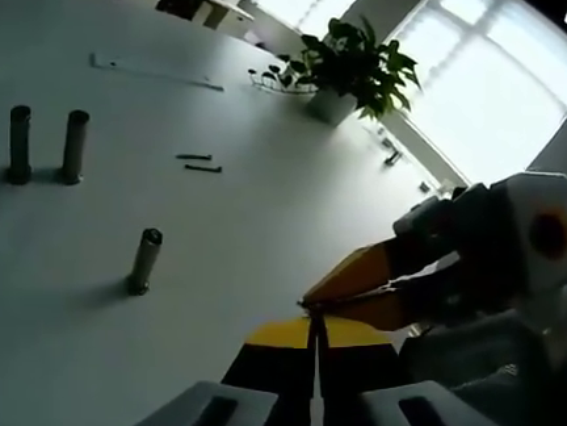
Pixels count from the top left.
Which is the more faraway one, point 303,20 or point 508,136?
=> It's point 303,20.
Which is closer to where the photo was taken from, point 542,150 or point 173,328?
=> Point 173,328.
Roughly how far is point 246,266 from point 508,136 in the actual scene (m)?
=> It comes to 2.48 m.
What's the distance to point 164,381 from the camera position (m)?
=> Roughly 0.15 m.
